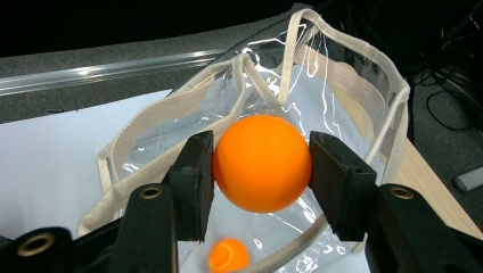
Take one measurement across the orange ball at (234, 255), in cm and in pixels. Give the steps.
Real size ≈ 3.8 cm
Opposite edges: (210, 255), (248, 255)
Size in the image = 248 − 210 = 38 px
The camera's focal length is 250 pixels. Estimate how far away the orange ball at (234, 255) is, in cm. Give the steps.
Distance from the camera = focal length × real size ÷ size in the image = 250 × 3.8 ÷ 38 = 25.0 cm
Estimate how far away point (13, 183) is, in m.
0.270
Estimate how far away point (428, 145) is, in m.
1.231
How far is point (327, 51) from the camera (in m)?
0.303
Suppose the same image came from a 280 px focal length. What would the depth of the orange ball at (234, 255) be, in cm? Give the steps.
Distance from the camera = focal length × real size ÷ size in the image = 280 × 3.8 ÷ 38 = 28.0 cm
